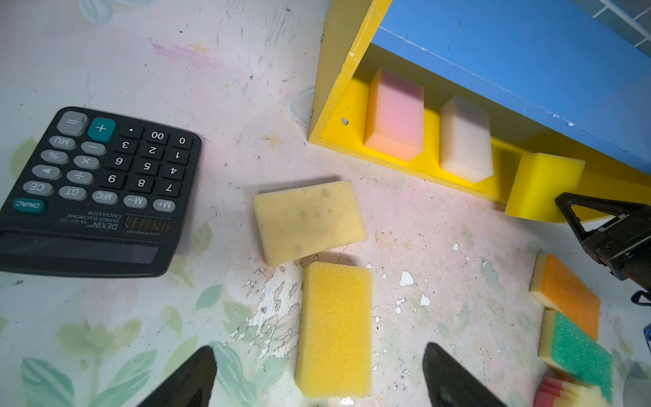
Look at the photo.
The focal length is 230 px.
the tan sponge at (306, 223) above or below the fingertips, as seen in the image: above
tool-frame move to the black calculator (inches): left: 7.1, up: 1.0, forward: 4.8
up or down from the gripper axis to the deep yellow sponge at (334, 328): down
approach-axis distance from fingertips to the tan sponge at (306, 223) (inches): 6.1
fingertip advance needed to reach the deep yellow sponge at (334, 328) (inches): 3.7
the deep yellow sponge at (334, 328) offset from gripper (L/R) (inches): right: 0.8
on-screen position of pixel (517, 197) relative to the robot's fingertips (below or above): above
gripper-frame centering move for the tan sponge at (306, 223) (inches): left: 0.4, down: 0.8
